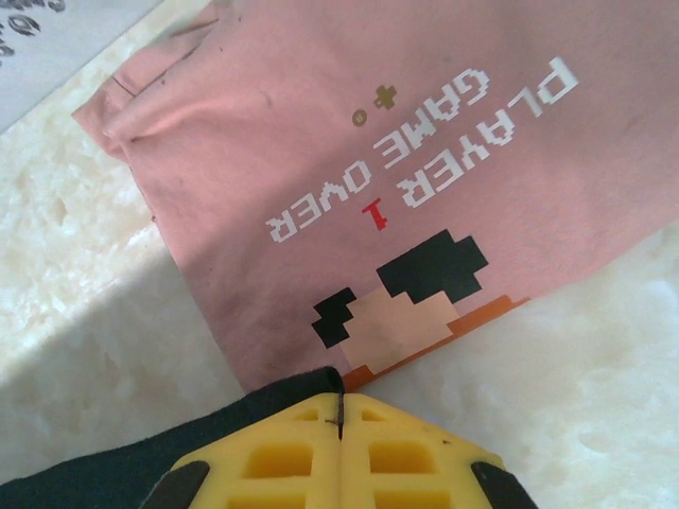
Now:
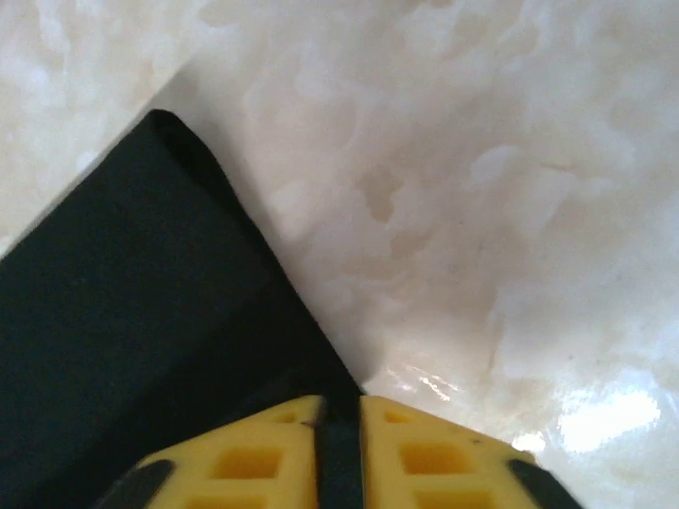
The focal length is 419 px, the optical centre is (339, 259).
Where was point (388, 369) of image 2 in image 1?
out of view
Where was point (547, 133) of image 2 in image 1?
out of view
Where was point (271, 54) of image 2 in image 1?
[630, 482]
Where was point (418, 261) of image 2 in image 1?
out of view
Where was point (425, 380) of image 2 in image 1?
out of view
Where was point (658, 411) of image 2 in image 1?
out of view
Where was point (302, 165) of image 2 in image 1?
out of view
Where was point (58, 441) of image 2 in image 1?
out of view
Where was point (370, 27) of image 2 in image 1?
out of view
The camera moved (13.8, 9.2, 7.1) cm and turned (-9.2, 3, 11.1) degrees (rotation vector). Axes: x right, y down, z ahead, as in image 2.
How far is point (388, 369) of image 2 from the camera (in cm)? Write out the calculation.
In image 1: out of view, so can't triangulate
Depth ≈ 11.5 cm
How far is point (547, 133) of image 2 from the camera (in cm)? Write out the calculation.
In image 1: out of view, so can't triangulate
Depth ≈ 9.4 cm
